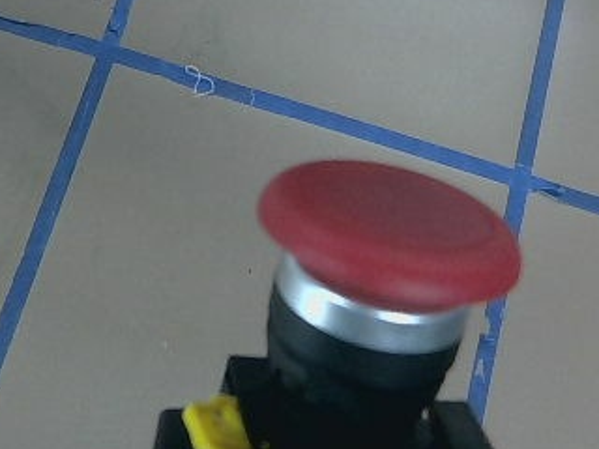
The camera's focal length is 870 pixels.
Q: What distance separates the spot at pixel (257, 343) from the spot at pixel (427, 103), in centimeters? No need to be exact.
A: 16
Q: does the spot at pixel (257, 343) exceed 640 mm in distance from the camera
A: No.
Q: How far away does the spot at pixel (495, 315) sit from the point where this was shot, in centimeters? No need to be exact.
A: 47
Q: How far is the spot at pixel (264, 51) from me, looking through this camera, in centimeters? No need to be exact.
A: 48
